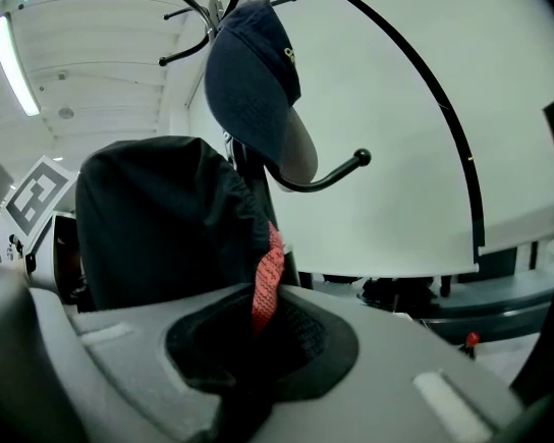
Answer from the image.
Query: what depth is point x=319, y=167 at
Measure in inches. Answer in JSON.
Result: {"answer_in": 19.6}
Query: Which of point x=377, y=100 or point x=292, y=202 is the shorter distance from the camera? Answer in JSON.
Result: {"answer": "point x=377, y=100"}
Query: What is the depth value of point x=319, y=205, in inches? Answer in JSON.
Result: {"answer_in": 20.8}
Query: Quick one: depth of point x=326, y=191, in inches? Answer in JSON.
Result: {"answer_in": 19.6}
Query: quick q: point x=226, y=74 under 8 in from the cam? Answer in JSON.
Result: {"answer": true}
